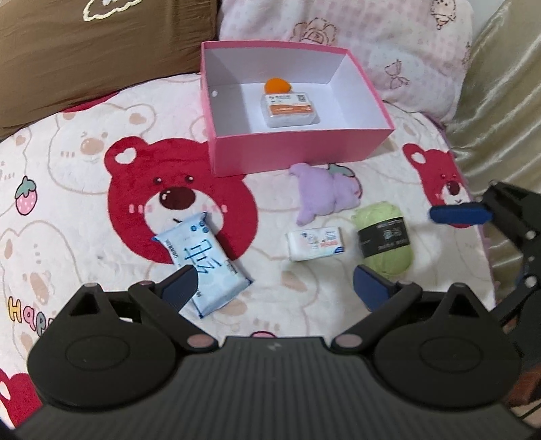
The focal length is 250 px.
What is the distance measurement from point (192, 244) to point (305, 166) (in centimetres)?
20.7

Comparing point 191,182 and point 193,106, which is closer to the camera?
point 191,182

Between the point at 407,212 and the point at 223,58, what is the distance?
438 millimetres

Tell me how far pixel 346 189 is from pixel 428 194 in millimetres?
224

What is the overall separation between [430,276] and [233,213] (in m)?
0.371

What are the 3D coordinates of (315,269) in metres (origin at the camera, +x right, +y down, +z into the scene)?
(0.063, 0.090, 0.358)

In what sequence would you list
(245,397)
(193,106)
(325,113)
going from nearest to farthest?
1. (245,397)
2. (193,106)
3. (325,113)

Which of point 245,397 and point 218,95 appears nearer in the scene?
point 245,397

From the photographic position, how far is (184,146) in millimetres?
385

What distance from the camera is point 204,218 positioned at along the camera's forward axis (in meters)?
0.350

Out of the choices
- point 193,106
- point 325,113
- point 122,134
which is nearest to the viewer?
point 122,134

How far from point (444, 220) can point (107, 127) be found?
0.504 m

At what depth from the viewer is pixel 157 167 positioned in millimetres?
362

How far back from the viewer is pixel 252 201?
380 mm

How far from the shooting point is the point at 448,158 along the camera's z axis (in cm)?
51.4

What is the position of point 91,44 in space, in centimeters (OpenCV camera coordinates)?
(-33.3, -30.1, 29.6)

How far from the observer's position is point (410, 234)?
16.25 inches

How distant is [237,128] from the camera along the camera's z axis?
419 mm

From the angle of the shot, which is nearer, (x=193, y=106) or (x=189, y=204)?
(x=189, y=204)

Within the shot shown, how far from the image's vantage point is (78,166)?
331 mm

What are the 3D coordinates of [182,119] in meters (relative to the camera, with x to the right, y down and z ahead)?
(-0.157, -0.154, 0.400)

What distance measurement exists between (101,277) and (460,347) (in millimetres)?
375

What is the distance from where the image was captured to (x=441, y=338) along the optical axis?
50 millimetres
